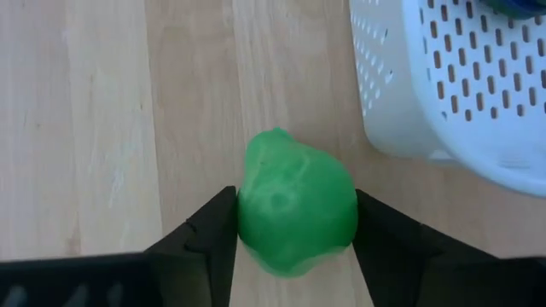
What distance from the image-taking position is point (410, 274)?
0.064 meters

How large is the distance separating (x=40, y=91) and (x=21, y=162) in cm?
4.2

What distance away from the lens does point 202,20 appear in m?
0.144

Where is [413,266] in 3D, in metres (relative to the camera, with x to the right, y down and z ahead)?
(0.032, 0.025, 0.063)

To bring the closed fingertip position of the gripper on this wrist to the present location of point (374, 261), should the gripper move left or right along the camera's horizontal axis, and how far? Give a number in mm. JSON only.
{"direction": "right", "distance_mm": 19}

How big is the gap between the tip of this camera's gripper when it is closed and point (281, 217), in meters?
0.011

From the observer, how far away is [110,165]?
0.495ft

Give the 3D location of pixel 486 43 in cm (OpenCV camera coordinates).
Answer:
(9.8, -5.2, 12.6)

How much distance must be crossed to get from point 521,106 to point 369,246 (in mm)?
105

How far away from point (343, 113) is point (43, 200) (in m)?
0.172

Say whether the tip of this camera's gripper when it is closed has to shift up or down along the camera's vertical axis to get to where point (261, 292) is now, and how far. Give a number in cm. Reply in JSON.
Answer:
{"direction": "down", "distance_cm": 4.9}

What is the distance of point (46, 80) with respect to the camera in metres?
0.154

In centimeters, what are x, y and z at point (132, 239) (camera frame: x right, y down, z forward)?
(-7.7, 4.5, 14.7)

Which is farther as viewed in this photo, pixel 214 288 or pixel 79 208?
pixel 79 208

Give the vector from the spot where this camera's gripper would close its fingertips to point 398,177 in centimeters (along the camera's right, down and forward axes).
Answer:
(4.8, -0.9, 2.1)

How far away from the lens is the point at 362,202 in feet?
0.305

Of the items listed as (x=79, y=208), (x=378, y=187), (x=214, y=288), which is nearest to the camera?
(x=214, y=288)

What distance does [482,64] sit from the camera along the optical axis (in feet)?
0.414

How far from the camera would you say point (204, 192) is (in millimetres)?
142

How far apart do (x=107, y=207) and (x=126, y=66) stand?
78mm

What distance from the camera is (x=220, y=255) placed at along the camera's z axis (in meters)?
0.064

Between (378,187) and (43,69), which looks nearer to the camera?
(378,187)

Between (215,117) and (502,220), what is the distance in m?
0.144

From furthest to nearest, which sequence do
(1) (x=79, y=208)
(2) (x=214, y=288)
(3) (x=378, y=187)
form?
1. (1) (x=79, y=208)
2. (3) (x=378, y=187)
3. (2) (x=214, y=288)

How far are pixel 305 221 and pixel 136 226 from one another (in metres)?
0.098

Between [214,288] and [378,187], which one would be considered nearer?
[214,288]

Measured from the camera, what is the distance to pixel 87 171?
0.500 feet
